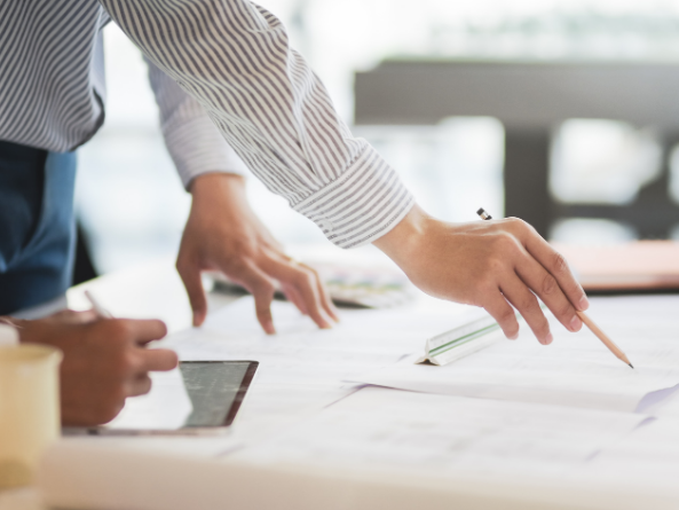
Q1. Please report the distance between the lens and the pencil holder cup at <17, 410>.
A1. 825 millimeters

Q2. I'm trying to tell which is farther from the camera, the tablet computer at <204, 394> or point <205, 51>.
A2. point <205, 51>

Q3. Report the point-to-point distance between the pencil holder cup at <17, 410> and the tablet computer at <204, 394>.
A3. 218 millimeters

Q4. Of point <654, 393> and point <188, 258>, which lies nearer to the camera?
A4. point <654, 393>

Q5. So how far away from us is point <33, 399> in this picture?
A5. 827 millimeters

